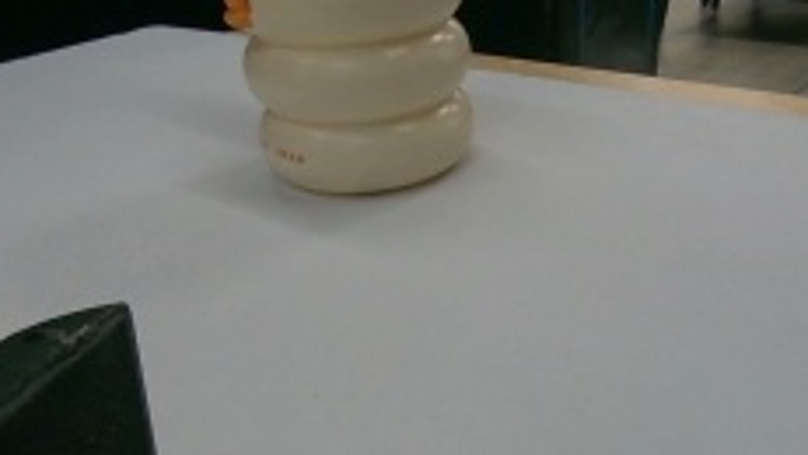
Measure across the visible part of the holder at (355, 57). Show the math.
True size: about 9.9 cm
Edges: (245, 74), (471, 49)
Apparent size = sqrt((471 - 245)^2 + (74 - 49)^2) = 227 px
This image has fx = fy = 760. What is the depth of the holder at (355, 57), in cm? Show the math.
Distance from the camera = focal length * true size / apparent size = 760 * 9.9 / 227 = 33.1 cm
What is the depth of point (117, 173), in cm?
38.8
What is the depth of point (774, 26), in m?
3.490
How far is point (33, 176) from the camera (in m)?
0.391
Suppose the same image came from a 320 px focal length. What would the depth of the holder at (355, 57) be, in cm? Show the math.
Distance from the camera = focal length * true size / apparent size = 320 * 9.9 / 227 = 14.0 cm
